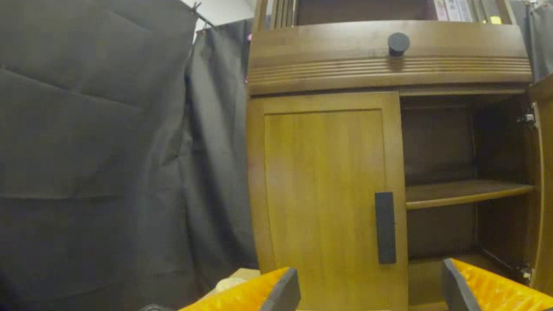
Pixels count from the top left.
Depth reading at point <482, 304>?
about 8 centimetres
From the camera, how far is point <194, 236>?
about 145 centimetres
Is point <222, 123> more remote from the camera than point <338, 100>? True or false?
true
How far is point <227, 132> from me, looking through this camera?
about 154 centimetres
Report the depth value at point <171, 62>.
about 151 centimetres
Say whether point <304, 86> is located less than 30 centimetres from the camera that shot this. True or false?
false
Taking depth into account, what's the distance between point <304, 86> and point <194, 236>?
about 124 centimetres
